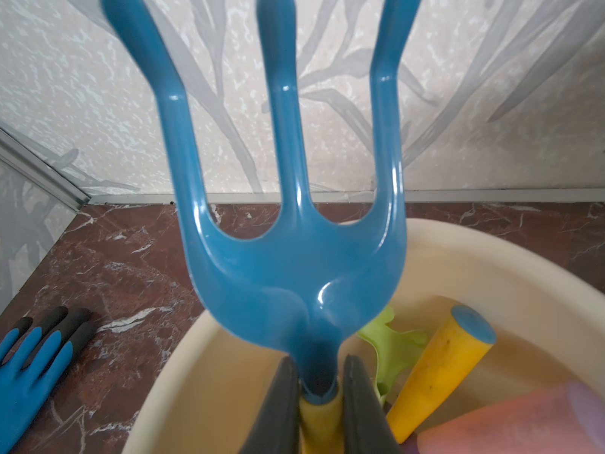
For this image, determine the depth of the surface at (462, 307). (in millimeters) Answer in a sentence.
Measured from the camera, the surface at (462, 307) is 139 mm away.
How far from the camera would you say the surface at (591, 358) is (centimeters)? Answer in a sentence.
From the lens, the surface at (591, 358) is about 9.7 cm away.
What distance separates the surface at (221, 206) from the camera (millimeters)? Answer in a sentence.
The estimated depth of the surface at (221, 206) from the camera is 434 mm.
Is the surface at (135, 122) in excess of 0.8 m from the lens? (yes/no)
no
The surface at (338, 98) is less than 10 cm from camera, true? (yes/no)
no
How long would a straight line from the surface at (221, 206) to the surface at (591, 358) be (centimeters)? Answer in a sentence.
Measured in 3D, the distance from the surface at (221, 206) to the surface at (591, 358) is 42.9 cm.
